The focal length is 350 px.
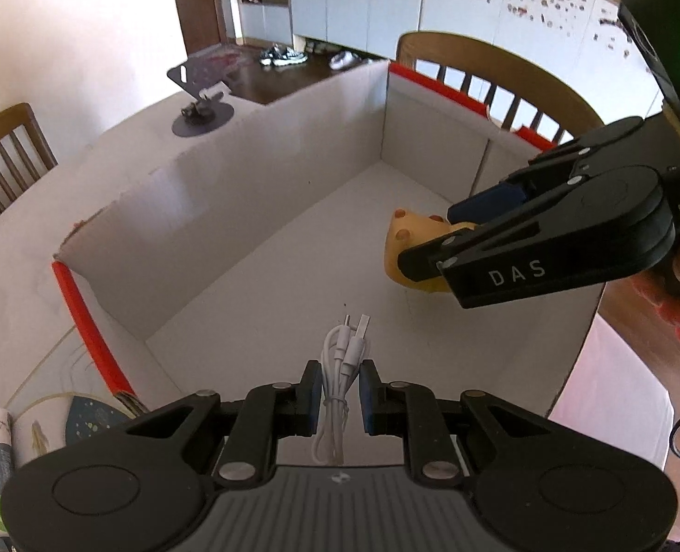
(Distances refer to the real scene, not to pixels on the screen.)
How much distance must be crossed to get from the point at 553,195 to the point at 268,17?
9.299 ft

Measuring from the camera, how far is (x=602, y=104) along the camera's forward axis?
44.31 inches

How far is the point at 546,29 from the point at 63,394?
6.225 ft

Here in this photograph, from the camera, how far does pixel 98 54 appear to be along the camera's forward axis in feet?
2.31

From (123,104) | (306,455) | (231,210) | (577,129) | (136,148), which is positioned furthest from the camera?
(123,104)

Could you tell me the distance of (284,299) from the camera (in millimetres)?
249

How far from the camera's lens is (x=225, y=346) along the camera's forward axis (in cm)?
22.7

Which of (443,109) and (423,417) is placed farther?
(443,109)

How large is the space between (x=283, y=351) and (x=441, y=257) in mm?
129

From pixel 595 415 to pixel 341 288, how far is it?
0.23 m

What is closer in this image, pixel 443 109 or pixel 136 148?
pixel 443 109

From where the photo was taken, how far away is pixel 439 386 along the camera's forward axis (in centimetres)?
21.3

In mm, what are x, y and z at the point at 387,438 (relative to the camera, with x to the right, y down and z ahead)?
(29, 99, 193)

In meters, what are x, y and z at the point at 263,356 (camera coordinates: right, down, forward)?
(-0.051, 0.054, 0.224)

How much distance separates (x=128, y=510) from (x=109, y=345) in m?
0.11

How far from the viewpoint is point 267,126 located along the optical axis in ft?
0.68

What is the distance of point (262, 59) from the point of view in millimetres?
2116

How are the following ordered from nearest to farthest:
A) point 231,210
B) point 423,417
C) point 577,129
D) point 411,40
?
1. point 423,417
2. point 231,210
3. point 577,129
4. point 411,40

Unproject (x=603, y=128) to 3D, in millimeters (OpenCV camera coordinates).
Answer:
(148, -84, 140)

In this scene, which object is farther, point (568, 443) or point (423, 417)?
point (423, 417)

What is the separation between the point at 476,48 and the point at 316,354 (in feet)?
2.11

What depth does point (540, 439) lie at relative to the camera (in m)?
0.06

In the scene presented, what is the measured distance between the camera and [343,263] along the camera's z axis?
26.7 cm
